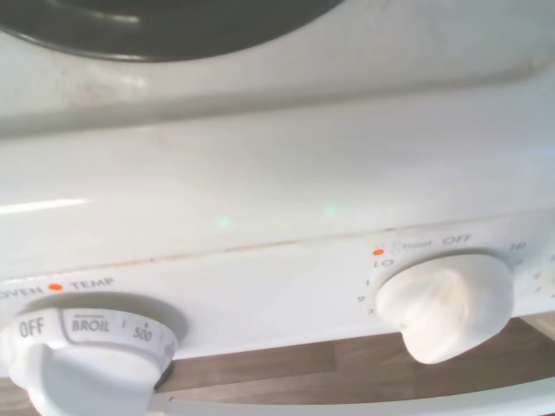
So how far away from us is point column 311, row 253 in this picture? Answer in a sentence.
The distance from the camera to point column 311, row 253 is 170 mm.
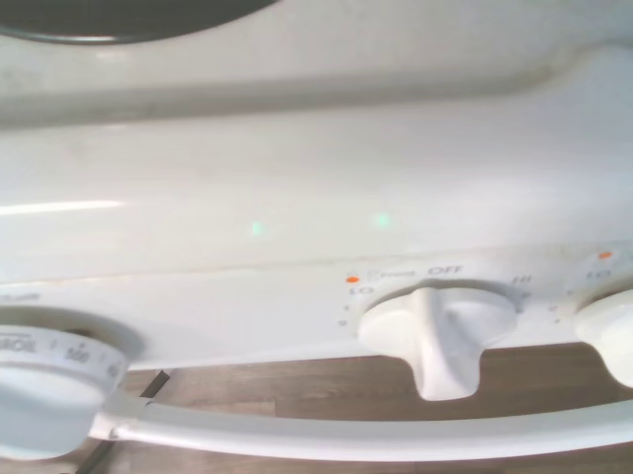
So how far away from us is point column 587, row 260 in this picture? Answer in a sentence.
The distance from the camera to point column 587, row 260 is 168 mm.
